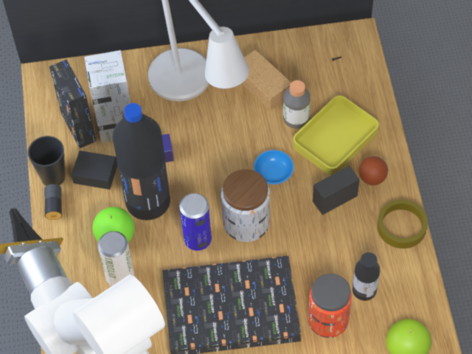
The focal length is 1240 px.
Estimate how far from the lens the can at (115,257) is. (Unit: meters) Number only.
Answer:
2.21
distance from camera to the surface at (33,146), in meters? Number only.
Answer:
2.38
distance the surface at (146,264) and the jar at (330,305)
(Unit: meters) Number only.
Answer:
0.39
